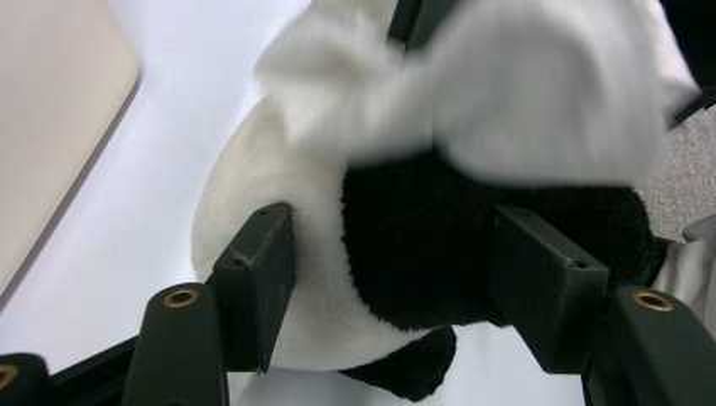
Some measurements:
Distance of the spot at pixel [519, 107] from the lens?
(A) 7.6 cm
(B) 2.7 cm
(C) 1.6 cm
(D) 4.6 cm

(A)

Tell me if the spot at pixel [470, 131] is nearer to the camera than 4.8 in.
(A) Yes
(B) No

(A)

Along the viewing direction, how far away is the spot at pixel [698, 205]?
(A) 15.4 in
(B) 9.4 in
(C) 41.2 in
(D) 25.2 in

(C)

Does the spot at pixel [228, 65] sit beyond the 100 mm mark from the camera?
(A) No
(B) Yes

(B)

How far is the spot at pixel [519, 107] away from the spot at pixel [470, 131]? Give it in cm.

2.1 cm

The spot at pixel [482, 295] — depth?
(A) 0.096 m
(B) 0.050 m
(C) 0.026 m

(A)

